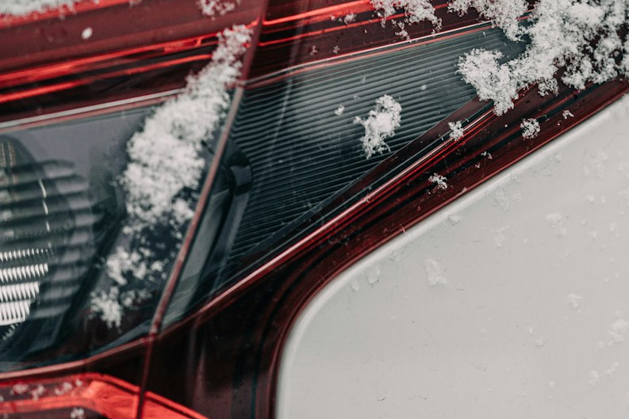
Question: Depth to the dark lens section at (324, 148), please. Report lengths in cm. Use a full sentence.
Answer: The depth at the dark lens section at (324, 148) is 38.5 centimeters.

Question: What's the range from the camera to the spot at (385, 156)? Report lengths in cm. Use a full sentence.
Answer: The distance between the lens and the spot at (385, 156) is 39.1 centimeters.

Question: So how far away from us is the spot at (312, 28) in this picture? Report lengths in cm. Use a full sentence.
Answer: The camera's distance to the spot at (312, 28) comes out to 38.9 centimeters.

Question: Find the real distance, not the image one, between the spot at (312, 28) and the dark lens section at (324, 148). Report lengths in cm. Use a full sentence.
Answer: The distance from the spot at (312, 28) to the dark lens section at (324, 148) is 5.1 centimeters.

